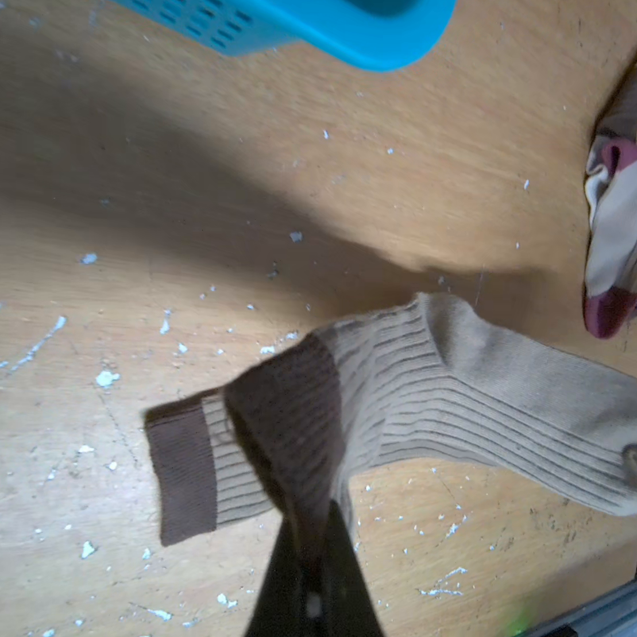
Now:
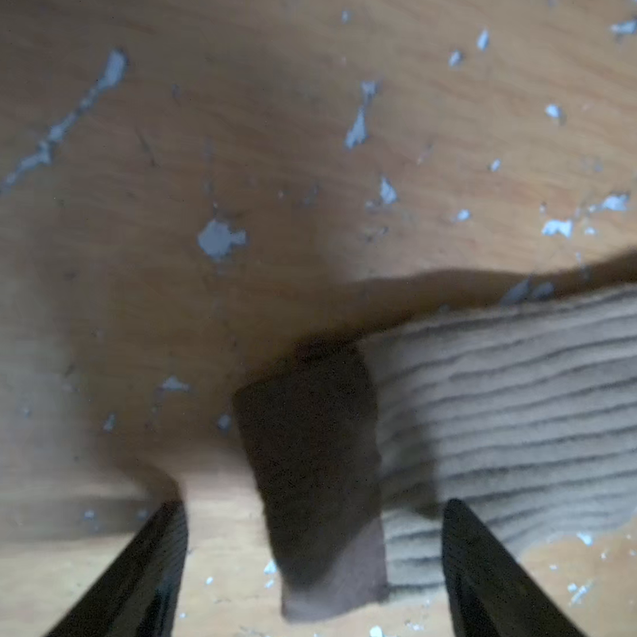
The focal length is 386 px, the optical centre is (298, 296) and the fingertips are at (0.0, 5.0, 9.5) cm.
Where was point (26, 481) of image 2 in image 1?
[5, 514]
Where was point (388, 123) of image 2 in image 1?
[178, 322]
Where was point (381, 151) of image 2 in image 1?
[177, 332]
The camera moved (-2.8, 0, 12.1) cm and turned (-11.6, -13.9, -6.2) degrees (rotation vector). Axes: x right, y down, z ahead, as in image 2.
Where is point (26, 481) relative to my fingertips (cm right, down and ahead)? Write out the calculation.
Match in image 1: (5, 514)
Lens distortion: small
With the camera's turn undone = (5, 514) rotated by (11.6, 13.9, 6.2) degrees = (133, 378)
Shift in x = 133 - 26 = 107 px
Pixels from centre = 133 - 298 = -165 px
Depth = (focal length * move right - pixels from centre * move ahead) / shift = (386 * (-2.8) - (-165) * 12.1) / 107 = (-1080.8 - (-1996.5)) / 107 = 915.7 / 107 = 8.6 cm
Right of the camera ≈ -6.1 cm
Down from the camera ≈ 3.9 cm
From the fingertips = (right, down, depth) - fingertips = (-6.1, 3.9, 8.6) - (0.0, 5.0, 9.5) = (-6.1, -1.1, -0.9) cm
Would the fingertips close on that exact spot? no
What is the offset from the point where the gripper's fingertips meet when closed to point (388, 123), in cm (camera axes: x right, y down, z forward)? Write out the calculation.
Match in image 1: (178, 322)
Lens distortion: small, but non-square pixels can throw off triangulation
Estimated depth ≈ 7.6 cm
Right of the camera ≈ 1.8 cm
Down from the camera ≈ -3.2 cm
From the fingertips = (right, down, depth) - fingertips = (1.8, -3.2, 7.6) - (0.0, 5.0, 9.5) = (1.8, -8.2, -1.9) cm
Would the fingertips close on that exact spot? no
